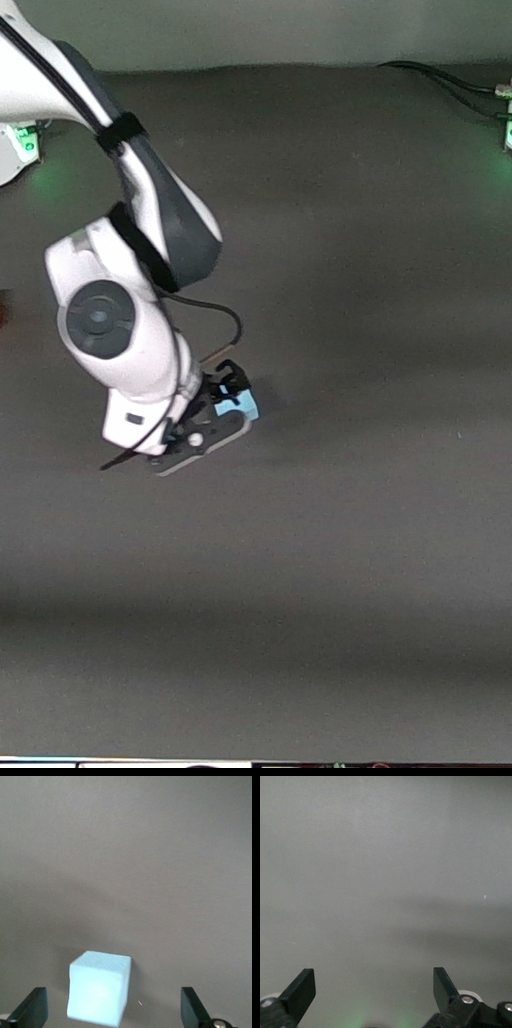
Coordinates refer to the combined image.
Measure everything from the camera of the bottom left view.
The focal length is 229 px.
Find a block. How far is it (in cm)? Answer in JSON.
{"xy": [99, 988], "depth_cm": 24.5}
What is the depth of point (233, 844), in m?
0.260
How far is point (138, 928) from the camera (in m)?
0.290
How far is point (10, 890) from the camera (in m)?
0.310
